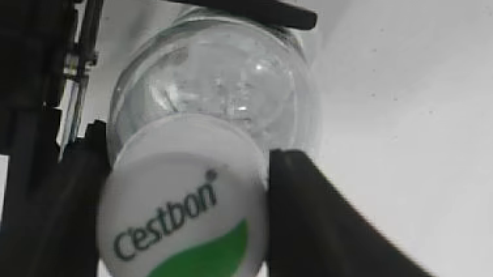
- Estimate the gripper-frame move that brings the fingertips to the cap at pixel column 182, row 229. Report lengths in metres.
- left by 0.001 m, down by 0.001 m, back by 0.007 m
